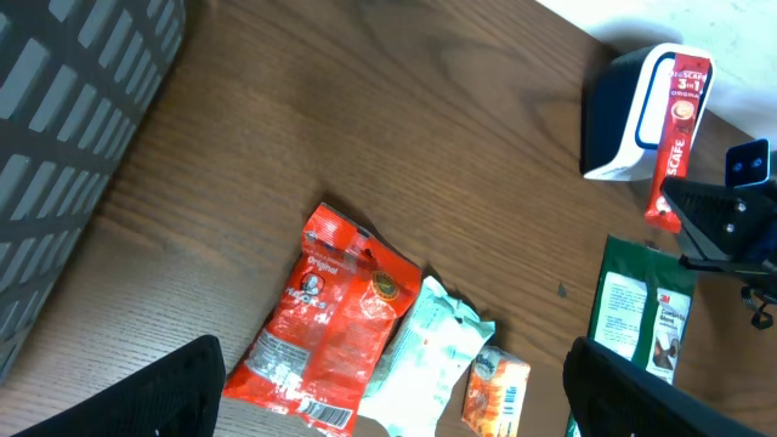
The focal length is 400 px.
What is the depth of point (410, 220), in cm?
36.2
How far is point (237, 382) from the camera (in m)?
0.29
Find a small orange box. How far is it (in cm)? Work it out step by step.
Position in the image: (500, 370)
Edges: (467, 387), (522, 398)
Size in pixels = sqrt((522 - 467)**2 + (398 - 387)**2) = 56 px
True size ~ 5.1 cm
Distance = focal length * true size / size in pixels = 400 * 5.1 / 56 = 36.4 cm
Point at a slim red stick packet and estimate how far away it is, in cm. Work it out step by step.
Position in the image: (692, 67)
Edges: (662, 227), (691, 56)
Size in pixels = sqrt((691 - 662)**2 + (227 - 56)**2) = 173 px
True size ~ 15.5 cm
Distance = focal length * true size / size in pixels = 400 * 15.5 / 173 = 35.8 cm
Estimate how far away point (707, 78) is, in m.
0.36
